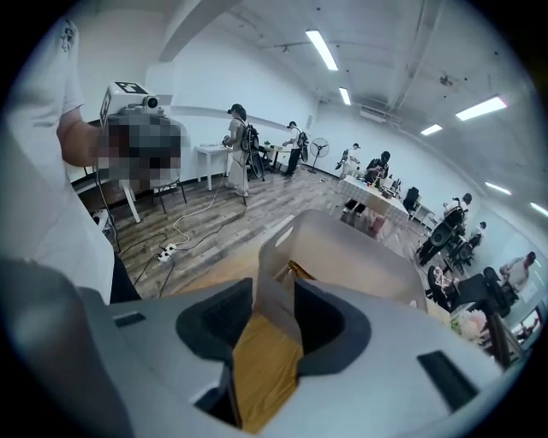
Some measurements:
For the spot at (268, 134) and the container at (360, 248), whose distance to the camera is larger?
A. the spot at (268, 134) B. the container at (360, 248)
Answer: A. the spot at (268, 134)
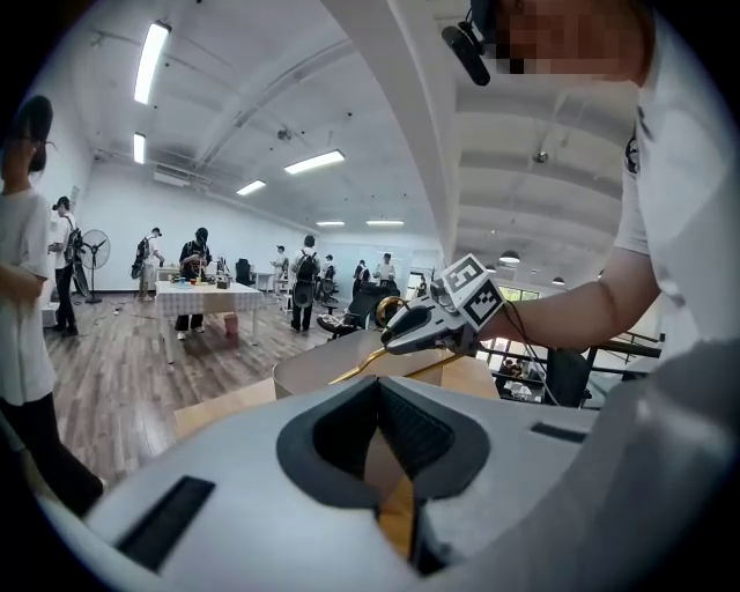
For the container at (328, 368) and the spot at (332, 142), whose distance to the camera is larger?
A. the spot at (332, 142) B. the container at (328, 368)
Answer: A. the spot at (332, 142)
